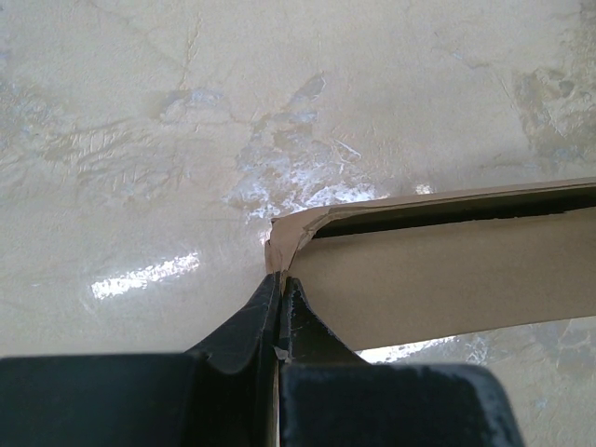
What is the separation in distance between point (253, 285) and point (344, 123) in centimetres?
13.1

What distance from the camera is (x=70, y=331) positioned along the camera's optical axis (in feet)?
0.75

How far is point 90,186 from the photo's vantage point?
24.4 cm

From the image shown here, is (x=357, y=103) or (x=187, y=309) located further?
(x=357, y=103)

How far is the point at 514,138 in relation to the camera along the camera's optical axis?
0.27 meters

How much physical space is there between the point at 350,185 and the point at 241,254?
3.50 inches

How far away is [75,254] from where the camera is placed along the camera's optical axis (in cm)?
23.7

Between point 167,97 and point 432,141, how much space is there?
193 millimetres

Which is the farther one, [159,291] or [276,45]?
[276,45]

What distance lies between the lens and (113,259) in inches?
9.35

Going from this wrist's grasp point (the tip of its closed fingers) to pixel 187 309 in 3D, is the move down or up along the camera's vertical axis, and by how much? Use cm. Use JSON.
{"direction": "down", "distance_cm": 3.0}

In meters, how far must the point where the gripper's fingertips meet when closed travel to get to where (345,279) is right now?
0.03

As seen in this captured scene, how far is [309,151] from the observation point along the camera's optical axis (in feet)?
0.84

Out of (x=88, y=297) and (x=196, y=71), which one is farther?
(x=196, y=71)

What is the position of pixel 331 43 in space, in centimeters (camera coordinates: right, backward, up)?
(2.0, -27.0, 13.7)

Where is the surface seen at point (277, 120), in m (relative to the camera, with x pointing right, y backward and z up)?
(-0.019, -0.259, 0.076)

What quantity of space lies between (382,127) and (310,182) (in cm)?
6.7

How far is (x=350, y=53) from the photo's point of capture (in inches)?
10.64

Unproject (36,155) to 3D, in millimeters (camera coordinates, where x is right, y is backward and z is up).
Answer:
(-182, -244, 48)

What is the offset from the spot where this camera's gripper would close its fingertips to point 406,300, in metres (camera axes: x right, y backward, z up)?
(0.052, -0.008, -0.007)

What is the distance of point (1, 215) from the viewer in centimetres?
23.7

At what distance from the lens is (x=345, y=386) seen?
1.27 inches

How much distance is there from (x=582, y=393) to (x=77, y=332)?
33.7 cm

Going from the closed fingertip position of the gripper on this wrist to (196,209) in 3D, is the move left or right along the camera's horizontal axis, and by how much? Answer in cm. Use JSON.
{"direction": "left", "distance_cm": 6.5}

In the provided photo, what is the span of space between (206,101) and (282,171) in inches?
2.94
